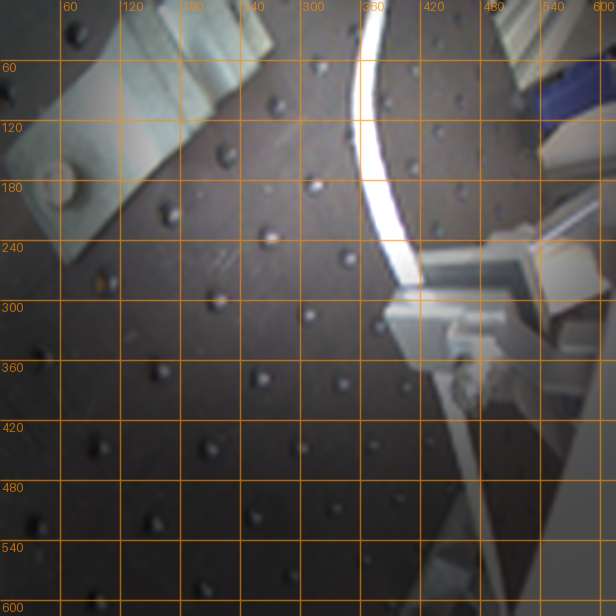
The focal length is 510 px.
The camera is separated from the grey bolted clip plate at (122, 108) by 0.135 m.
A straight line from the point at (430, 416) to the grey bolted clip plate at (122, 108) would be 0.154 m long.
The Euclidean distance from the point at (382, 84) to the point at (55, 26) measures 0.127 m.
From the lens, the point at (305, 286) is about 0.177 m away.
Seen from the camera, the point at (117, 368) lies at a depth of 0.138 m.
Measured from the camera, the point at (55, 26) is 0.125 m away.
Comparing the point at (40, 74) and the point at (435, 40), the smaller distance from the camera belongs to the point at (40, 74).
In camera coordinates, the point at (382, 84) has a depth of 0.201 m.
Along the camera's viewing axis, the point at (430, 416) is 0.216 m out.
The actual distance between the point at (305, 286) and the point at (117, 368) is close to 0.068 m.
